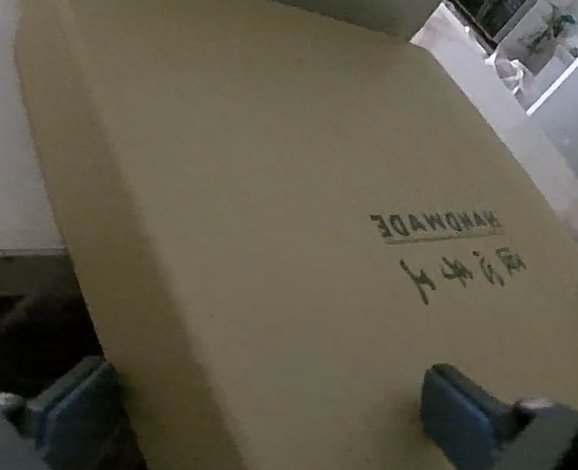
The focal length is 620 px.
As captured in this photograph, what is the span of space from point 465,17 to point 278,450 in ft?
7.466

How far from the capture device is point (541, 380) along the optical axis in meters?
0.195

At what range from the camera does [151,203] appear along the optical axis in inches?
5.44

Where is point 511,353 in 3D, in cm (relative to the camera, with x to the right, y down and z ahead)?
(7.4, 3.9, 19.3)

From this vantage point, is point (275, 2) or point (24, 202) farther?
point (275, 2)

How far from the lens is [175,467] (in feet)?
0.409

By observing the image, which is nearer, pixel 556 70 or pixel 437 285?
pixel 437 285

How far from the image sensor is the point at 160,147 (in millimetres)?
152

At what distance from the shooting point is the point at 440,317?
179mm

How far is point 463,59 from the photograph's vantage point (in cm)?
55.4

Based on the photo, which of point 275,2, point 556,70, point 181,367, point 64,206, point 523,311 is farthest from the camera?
point 556,70

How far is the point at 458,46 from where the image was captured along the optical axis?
56.8 cm

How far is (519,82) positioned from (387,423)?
1.986 meters

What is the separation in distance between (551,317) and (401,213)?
8.4cm

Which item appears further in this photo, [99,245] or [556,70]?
[556,70]

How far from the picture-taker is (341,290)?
15.9 cm

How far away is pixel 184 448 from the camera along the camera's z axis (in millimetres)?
123

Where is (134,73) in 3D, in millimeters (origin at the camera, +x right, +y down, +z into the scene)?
(-43, -45, 165)

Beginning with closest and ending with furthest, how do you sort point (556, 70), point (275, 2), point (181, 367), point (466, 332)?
point (181, 367) < point (466, 332) < point (275, 2) < point (556, 70)

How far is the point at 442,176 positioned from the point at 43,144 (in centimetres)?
15.5

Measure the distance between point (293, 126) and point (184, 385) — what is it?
0.336ft

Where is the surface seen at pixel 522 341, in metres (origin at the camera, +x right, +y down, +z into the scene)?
(0.082, 0.037, 0.203)

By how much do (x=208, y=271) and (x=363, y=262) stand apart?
54mm
